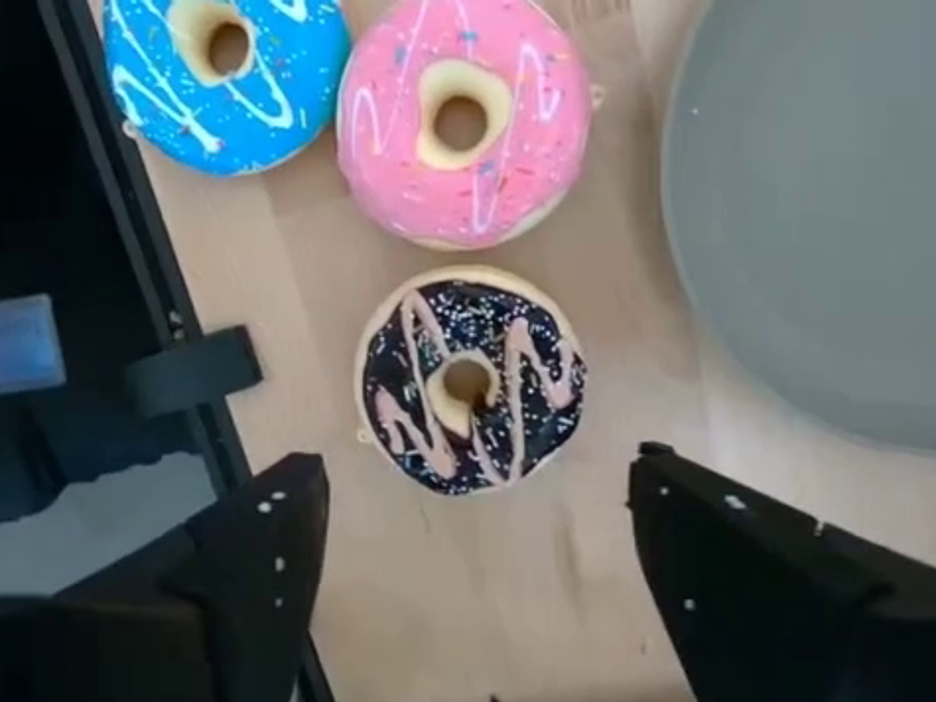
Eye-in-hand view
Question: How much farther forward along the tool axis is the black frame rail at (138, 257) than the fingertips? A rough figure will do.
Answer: Roughly 16 cm ahead of the tips.

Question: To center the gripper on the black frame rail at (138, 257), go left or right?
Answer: I'd say left.

